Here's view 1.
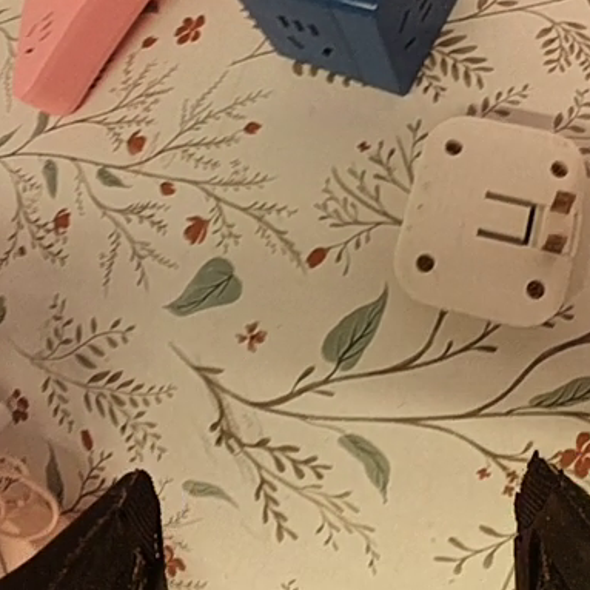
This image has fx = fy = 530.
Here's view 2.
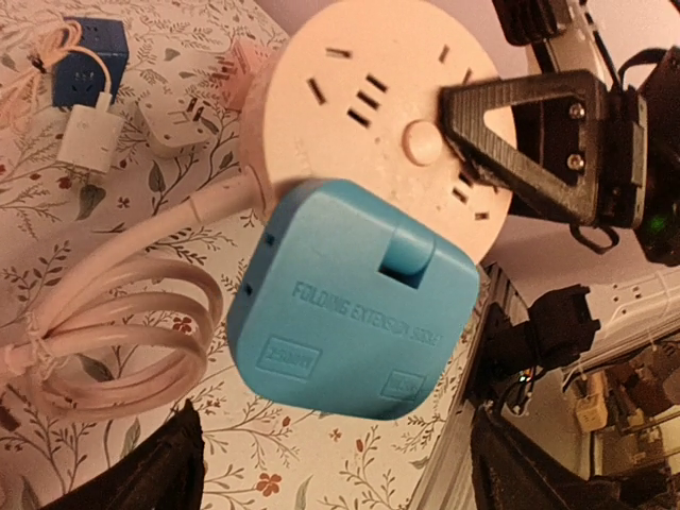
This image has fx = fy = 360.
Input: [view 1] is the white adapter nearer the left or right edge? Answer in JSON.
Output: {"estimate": "right"}
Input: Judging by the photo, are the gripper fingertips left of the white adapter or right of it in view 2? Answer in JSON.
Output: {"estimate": "right"}
